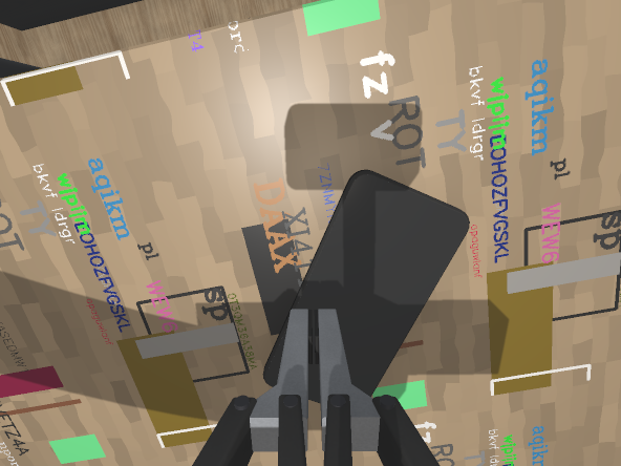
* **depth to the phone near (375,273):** 20.7 centimeters.
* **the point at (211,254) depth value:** 21.2 centimeters.
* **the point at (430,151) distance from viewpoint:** 19.5 centimeters.
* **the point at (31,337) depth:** 22.8 centimeters.
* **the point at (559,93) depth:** 18.7 centimeters.
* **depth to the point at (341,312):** 21.4 centimeters.
